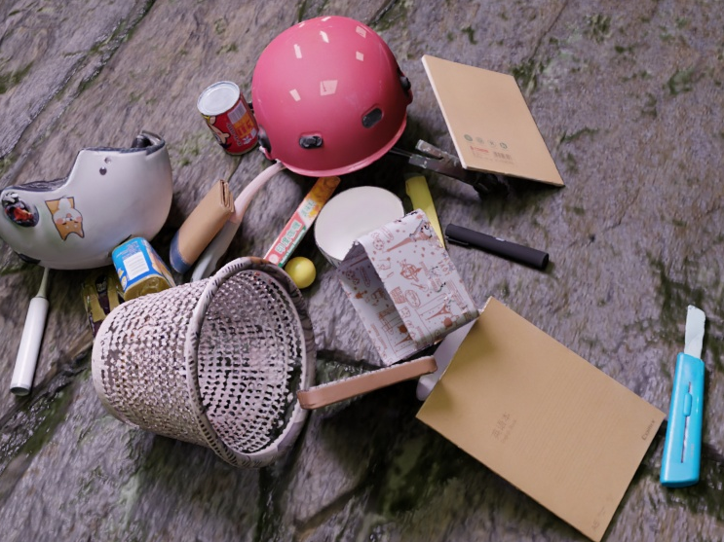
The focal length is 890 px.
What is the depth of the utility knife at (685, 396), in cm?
90.5
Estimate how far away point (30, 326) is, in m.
1.23
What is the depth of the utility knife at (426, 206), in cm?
112.5
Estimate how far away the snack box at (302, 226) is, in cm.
115.6
